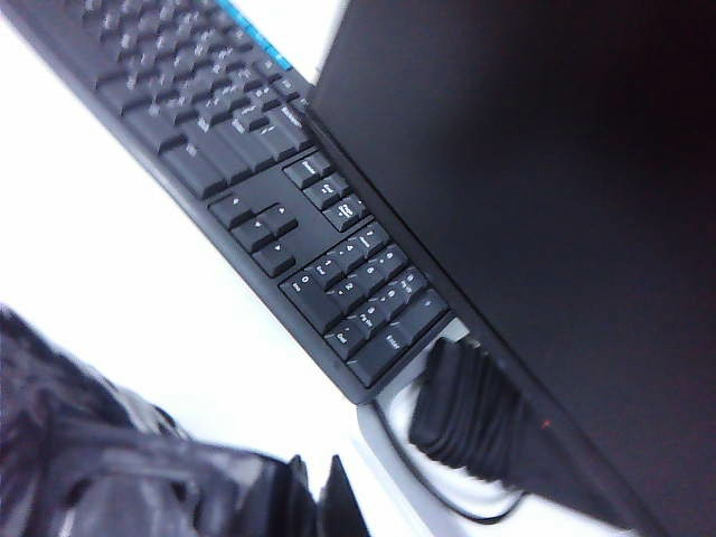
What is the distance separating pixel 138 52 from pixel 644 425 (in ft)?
1.139

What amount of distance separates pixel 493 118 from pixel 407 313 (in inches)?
5.80

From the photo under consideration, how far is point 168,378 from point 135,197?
0.113 meters

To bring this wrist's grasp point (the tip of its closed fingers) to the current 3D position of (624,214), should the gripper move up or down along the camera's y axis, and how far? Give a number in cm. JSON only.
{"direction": "up", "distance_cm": 5.4}

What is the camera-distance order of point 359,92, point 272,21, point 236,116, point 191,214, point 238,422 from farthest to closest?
point 272,21 → point 236,116 → point 191,214 → point 238,422 → point 359,92

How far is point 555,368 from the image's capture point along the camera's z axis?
219 millimetres

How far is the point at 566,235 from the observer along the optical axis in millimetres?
186

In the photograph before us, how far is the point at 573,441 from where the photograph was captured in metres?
0.231

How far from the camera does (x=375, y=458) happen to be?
11.00 inches

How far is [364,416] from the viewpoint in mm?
286

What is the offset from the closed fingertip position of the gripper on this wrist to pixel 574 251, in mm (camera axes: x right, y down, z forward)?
(86, -43, 90)

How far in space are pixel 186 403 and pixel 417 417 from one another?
0.409ft

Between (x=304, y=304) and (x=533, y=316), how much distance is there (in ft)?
0.411

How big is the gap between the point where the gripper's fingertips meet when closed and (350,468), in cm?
19.7

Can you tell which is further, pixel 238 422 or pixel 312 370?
pixel 312 370

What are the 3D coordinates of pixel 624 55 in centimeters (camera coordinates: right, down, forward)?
(7.4, -6.0, 14.5)

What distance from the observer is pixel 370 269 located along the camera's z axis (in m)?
0.311

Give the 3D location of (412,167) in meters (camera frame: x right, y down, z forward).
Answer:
(0.021, -0.044, 0.226)

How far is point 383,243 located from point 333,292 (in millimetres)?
52

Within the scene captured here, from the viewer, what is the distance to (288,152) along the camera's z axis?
332mm

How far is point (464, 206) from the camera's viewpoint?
0.702ft

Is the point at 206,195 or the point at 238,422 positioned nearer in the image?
the point at 238,422

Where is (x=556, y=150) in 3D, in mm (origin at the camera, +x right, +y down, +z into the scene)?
(65, -40, 174)

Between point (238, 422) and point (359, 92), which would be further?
point (238, 422)

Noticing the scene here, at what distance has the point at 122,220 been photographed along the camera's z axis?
0.968 ft

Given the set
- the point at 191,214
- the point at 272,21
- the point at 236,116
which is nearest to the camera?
the point at 191,214

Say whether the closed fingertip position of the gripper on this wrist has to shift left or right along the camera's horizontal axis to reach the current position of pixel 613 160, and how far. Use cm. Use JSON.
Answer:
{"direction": "right", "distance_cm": 8.8}
